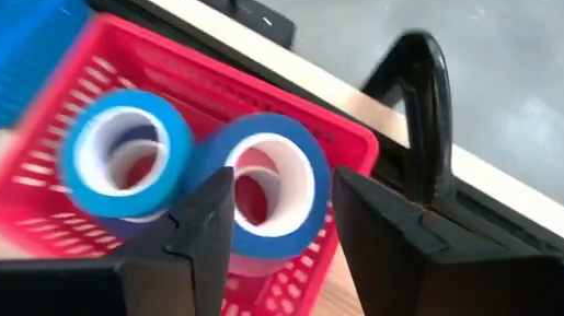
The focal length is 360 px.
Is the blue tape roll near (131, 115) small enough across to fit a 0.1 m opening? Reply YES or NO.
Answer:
YES
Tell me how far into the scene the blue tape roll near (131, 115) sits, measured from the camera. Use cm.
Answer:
about 17.0 cm
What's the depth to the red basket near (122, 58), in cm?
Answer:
about 19.4 cm
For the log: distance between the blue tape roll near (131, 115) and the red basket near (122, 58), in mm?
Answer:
about 42 mm
